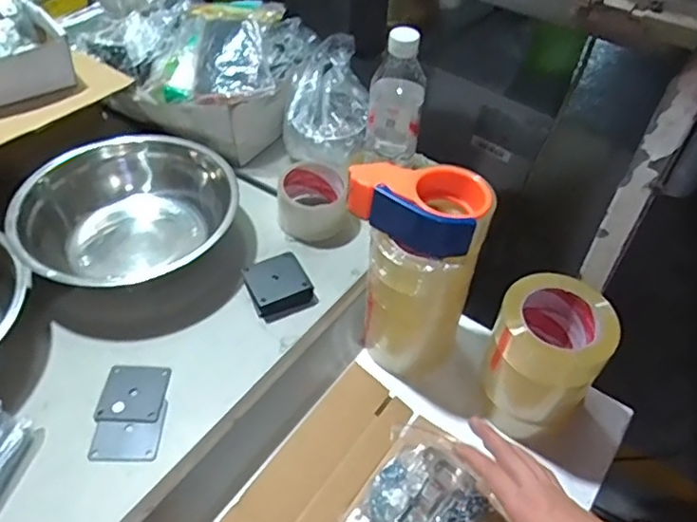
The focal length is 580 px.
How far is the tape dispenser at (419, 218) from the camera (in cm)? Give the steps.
Edge pixels: (347, 205), (494, 211)
Actual span ~ 15.2 cm
Apparent span = sqrt((494 - 347)**2 + (211 - 205)**2) = 147 px
Distance from the camera = focal length * actual span / apparent span = 580 * 15.2 / 147 = 60.0 cm
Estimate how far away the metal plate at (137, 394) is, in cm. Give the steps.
Edge pixels: (94, 420), (170, 369)
Actual span ~ 9.2 cm
Apparent span = sqrt((170 - 94)**2 + (420 - 369)**2) = 92 px
Distance from the camera = focal length * actual span / apparent span = 580 * 9.2 / 92 = 58.0 cm
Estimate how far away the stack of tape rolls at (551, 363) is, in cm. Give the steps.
Edge pixels: (534, 273), (534, 433)
Actual span ~ 17.4 cm
Apparent span = 433 - 273 = 160 px
Distance from the camera = focal length * actual span / apparent span = 580 * 17.4 / 160 = 63.1 cm
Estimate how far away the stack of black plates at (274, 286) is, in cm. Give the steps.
Edge pixels: (251, 299), (307, 275)
Actual span ~ 7.1 cm
Apparent span = sqrt((307 - 251)**2 + (299 - 275)**2) = 61 px
Distance from the camera = focal length * actual span / apparent span = 580 * 7.1 / 61 = 67.5 cm
